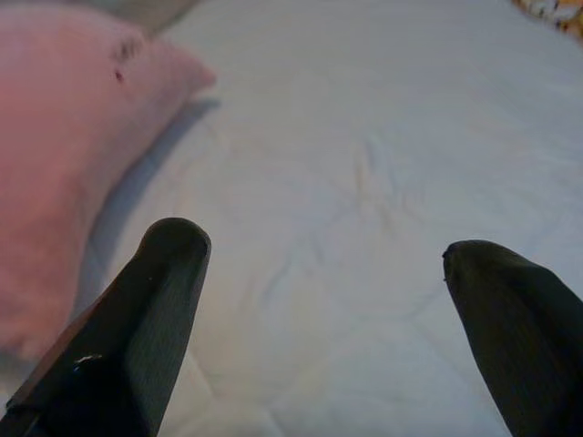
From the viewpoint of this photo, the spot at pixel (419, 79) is 22in away.
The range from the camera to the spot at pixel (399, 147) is 17in.
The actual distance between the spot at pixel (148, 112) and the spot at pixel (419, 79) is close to 16in.
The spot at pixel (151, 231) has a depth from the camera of 4in.
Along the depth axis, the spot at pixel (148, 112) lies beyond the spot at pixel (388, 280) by 2in.
